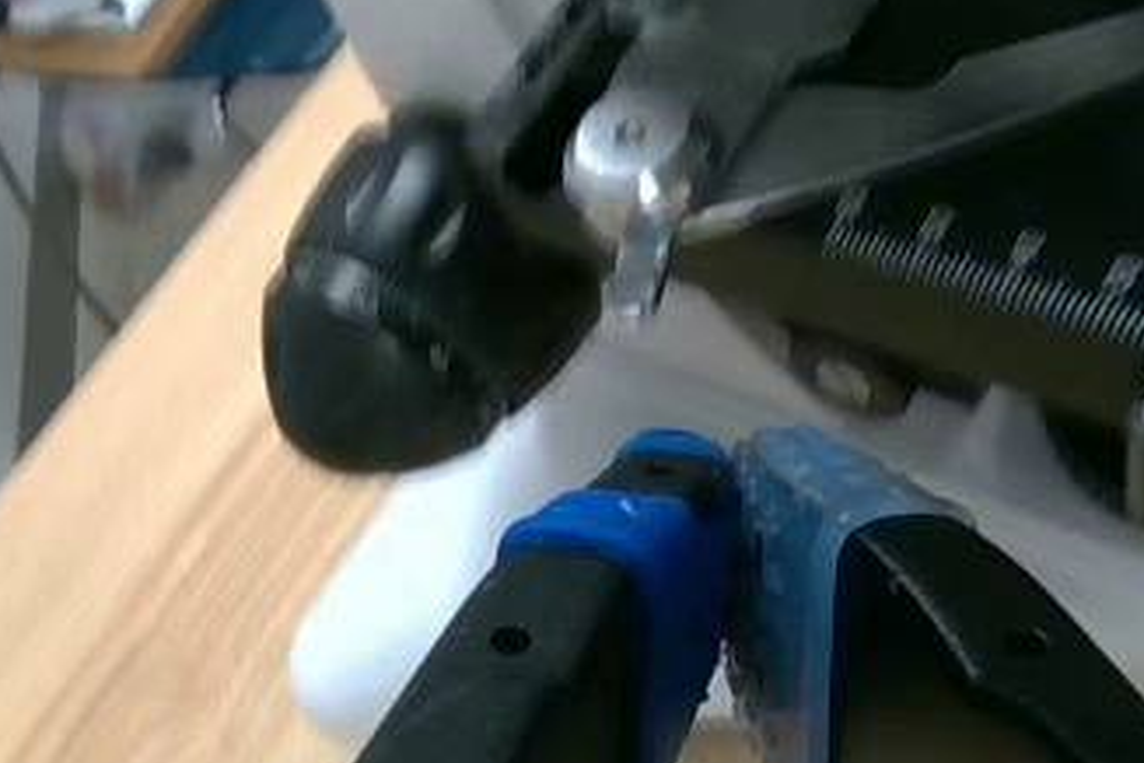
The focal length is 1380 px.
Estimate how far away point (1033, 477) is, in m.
0.244
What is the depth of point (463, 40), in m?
0.208
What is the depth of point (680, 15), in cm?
16.1
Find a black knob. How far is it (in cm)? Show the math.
Pixel: (414, 309)
Edge pixels: (306, 210), (501, 415)
Apparent size = √((501 - 306)² + (415 - 210)²) = 283 px
Real size ≈ 4.6 cm
Distance = focal length × real size / apparent size = 1380 × 4.6 / 283 = 22.4 cm
